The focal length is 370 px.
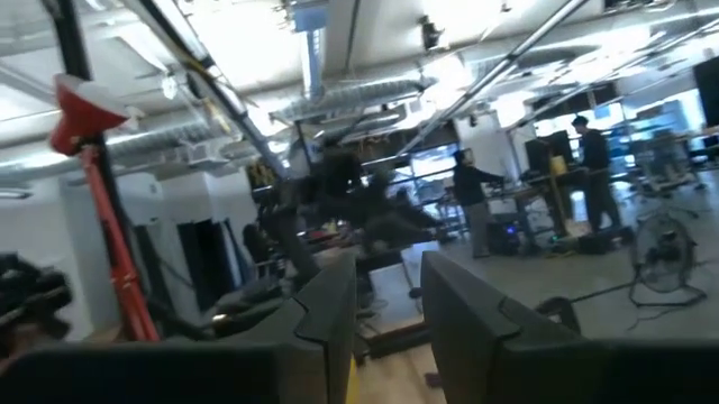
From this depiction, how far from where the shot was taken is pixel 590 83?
479.9 cm

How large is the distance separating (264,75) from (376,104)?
1.622 metres

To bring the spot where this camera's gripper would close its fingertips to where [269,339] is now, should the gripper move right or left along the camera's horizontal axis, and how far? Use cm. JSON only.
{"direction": "left", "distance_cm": 2.5}

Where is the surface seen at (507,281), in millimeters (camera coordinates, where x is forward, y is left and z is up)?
(3862, -1601, -821)

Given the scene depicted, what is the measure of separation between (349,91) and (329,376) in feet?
15.562

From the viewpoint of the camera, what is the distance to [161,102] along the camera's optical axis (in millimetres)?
4126

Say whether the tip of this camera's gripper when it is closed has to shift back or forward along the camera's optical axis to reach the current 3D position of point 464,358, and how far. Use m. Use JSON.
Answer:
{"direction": "back", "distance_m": 0.033}

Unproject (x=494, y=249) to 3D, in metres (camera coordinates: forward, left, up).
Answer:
(4.781, -1.816, -0.601)

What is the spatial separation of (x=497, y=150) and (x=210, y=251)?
4.373m

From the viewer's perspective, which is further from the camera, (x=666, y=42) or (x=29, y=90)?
(x=666, y=42)

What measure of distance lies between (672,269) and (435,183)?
9.641ft

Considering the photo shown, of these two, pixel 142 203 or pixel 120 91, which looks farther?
pixel 142 203

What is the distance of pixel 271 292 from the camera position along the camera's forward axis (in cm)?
132.6

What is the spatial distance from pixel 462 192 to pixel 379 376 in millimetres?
4618

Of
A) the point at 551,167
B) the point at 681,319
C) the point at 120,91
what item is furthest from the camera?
the point at 551,167

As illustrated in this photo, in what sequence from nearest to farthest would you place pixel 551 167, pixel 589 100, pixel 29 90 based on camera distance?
pixel 29 90 < pixel 551 167 < pixel 589 100

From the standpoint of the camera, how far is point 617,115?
15.226ft

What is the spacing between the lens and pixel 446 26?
3.853 m

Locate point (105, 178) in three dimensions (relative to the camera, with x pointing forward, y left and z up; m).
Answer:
(0.662, 0.461, 0.046)

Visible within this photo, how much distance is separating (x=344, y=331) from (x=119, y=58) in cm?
403.3

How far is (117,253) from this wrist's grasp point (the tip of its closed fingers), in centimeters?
67.7

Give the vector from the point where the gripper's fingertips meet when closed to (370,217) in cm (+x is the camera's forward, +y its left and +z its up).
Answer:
(46.1, -1.0, -0.2)

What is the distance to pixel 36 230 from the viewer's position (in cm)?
460.4

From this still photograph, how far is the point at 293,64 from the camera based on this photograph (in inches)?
151.74

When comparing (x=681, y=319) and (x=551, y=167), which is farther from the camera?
(x=551, y=167)

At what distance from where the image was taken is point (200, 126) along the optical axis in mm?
4499

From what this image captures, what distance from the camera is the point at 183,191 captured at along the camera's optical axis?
548.9 cm
